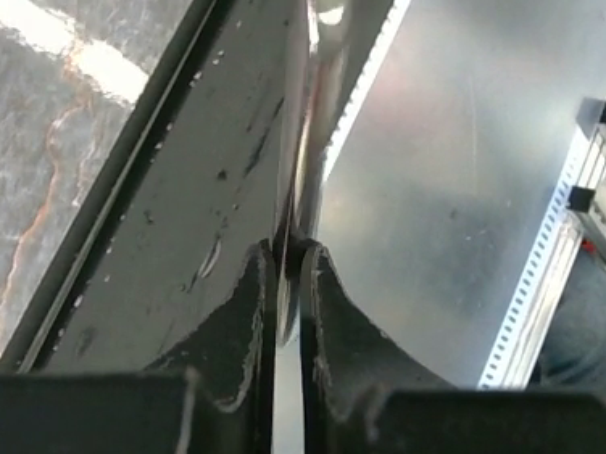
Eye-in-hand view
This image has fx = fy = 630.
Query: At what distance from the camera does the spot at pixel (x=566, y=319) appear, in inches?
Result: 31.2 in
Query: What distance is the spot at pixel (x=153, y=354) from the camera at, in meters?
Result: 0.367 m
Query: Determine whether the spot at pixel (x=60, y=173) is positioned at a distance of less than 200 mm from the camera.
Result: No
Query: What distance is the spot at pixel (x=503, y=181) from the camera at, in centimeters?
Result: 60.6 cm
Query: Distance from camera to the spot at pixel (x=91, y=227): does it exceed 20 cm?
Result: Yes
